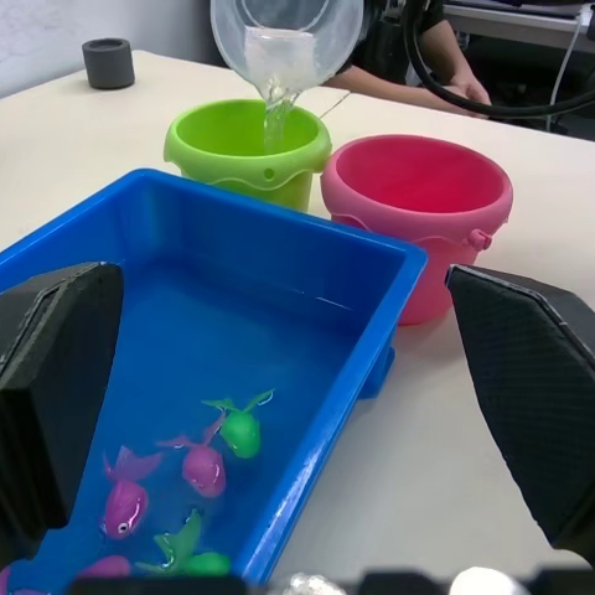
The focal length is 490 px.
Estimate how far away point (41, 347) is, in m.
0.063
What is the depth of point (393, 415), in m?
0.273
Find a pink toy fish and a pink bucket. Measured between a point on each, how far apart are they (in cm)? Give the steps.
Pink toy fish: pixel (128, 501), depth ≈ 21.5 cm
Pink bucket: pixel (430, 192), depth ≈ 35.4 cm
Gap in the image plane ≈ 24.3 cm
Depth gap = 35.4 − 21.5 = 13.9 cm
Total distance = √(gap in the image plane² + depth gap²) = √(24.3² + 13.9²) = 28.0 cm
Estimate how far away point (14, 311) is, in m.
0.068
